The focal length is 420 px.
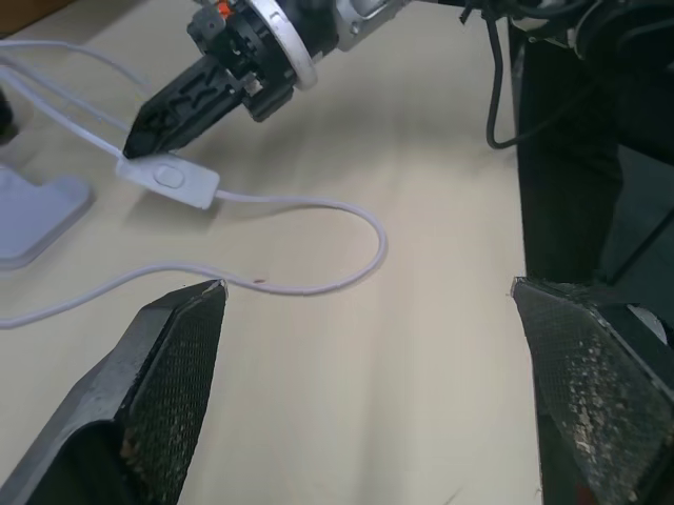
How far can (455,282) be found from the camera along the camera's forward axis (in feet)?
0.83

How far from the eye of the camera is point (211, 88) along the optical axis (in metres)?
0.24

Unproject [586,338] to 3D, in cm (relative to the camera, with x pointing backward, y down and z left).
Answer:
(-7.3, 1.5, -4.4)

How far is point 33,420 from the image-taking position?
0.632 ft

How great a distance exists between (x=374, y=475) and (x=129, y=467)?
150 mm

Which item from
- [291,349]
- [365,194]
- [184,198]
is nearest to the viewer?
[291,349]

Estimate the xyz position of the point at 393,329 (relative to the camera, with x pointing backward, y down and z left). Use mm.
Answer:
(-232, 42, -31)

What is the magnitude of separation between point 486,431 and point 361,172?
0.647 ft

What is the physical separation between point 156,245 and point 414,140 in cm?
21.6

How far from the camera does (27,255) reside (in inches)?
9.67

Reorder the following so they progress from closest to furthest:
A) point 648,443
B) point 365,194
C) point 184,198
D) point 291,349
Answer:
point 648,443 → point 291,349 → point 184,198 → point 365,194

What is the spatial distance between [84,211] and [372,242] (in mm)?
193

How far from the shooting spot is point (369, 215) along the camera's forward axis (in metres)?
0.28

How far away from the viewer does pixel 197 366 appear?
0.269 ft

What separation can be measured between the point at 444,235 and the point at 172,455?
0.778 feet

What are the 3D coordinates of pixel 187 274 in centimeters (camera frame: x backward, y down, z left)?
(-24.9, 1.2, 8.9)

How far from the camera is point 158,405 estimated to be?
66 millimetres

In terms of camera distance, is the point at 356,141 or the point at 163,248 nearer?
the point at 163,248

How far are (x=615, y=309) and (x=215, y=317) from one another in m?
0.08

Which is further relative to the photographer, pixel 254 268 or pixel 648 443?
pixel 254 268

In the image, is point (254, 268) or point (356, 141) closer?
point (254, 268)

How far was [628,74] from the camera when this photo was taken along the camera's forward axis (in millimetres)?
261

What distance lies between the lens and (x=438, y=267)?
26.1 cm
